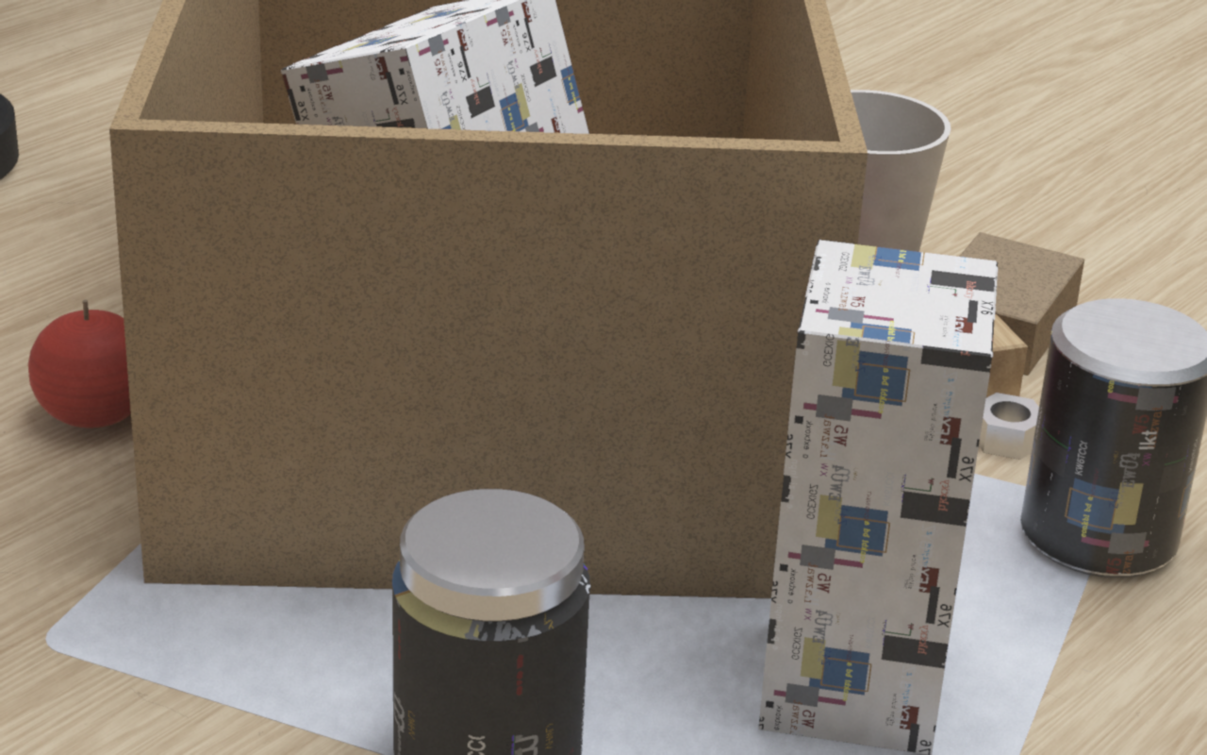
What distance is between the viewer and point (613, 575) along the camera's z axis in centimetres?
99.3

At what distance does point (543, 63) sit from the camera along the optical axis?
3.376 feet

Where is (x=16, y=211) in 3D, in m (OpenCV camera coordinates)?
(-0.340, -0.096, 1.296)

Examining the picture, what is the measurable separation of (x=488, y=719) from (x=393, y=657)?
4.9 centimetres

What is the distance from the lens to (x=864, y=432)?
2.763 feet

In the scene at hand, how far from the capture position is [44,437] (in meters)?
1.091

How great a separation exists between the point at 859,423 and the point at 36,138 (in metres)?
0.722

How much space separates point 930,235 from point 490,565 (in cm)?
56.5

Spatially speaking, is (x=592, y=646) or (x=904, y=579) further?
(x=592, y=646)

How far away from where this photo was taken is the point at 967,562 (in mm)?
1032

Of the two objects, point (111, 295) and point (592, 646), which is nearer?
point (592, 646)

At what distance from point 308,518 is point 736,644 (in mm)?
194

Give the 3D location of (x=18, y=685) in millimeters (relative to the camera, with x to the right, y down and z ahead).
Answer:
(-243, 128, 928)

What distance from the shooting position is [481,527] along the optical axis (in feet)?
2.794

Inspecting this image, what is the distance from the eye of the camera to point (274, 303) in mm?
920

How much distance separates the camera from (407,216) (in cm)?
90.1

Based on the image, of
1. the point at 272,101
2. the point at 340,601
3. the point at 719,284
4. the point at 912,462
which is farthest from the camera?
the point at 272,101

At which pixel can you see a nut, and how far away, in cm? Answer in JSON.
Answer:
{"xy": [1008, 426], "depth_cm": 110.6}

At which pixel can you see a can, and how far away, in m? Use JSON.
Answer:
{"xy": [1116, 437], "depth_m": 0.985}
